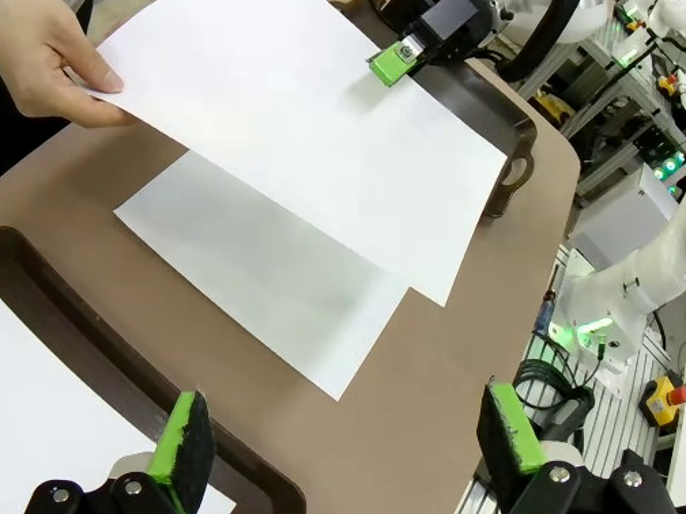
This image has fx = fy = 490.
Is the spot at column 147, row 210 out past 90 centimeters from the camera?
no
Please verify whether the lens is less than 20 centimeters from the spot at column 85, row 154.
no
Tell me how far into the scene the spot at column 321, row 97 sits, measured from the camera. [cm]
39.3 centimeters
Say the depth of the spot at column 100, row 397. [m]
0.381 meters
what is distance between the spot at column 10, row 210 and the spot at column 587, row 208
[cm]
238.0 centimeters
